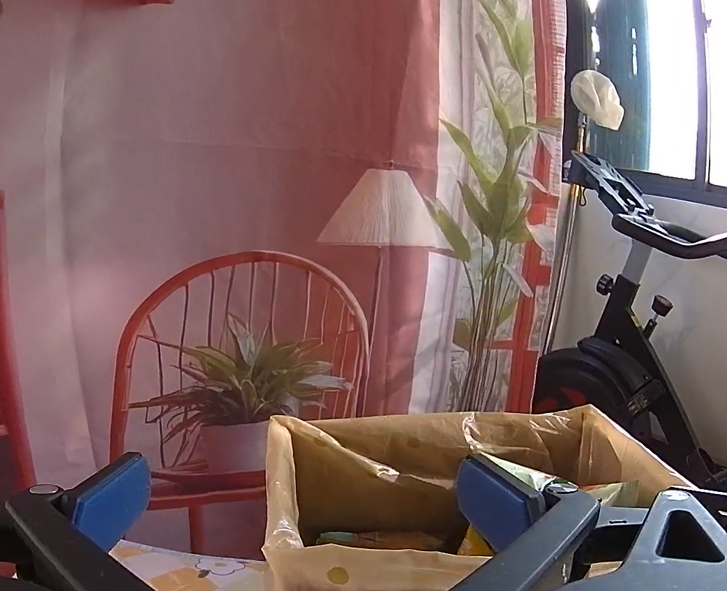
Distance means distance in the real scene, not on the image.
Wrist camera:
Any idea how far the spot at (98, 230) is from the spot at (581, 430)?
About 56.9 centimetres apart.

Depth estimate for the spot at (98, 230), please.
Its depth is about 56.1 centimetres.

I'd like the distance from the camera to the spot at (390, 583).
Somewhere near 23.1 centimetres.

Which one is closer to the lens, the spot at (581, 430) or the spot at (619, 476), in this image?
The spot at (619, 476) is nearer the lens.

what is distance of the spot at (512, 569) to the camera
It's about 6.9 centimetres away.

